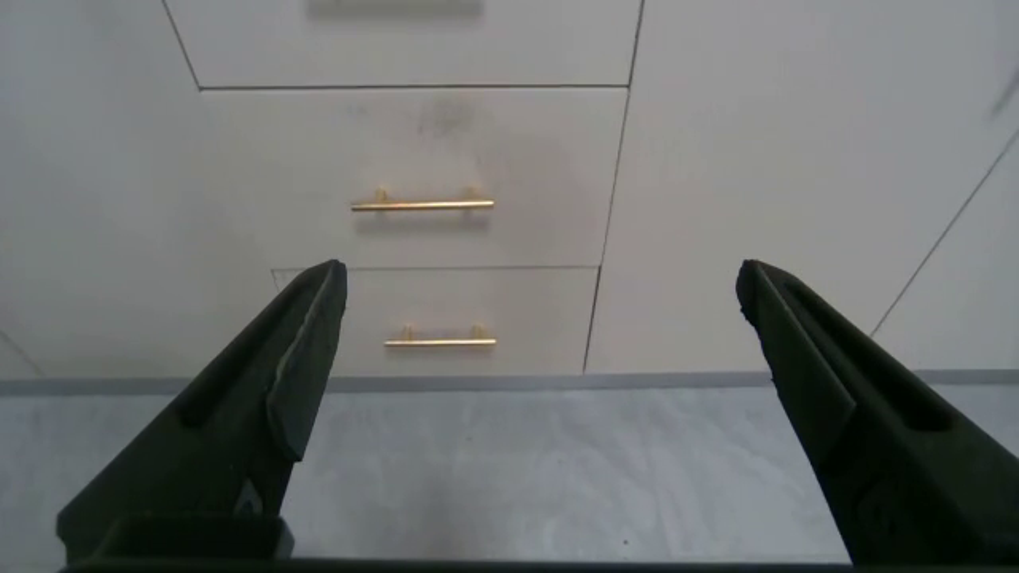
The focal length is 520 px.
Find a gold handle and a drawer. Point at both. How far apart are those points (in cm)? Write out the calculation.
Gold handle: pixel (472, 201), depth ≈ 55.4 cm
Drawer: pixel (260, 42), depth ≈ 44.8 cm
Offset in the image plane ≈ 21.4 cm
Depth offset = 55.4 − 44.8 = 10.6 cm
Straight-line distance = √(offset in the image plane² + depth offset²) = √(21.4² + 10.6²) = 23.9 cm
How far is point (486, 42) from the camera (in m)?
0.453
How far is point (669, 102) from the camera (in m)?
0.498
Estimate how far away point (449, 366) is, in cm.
79.2
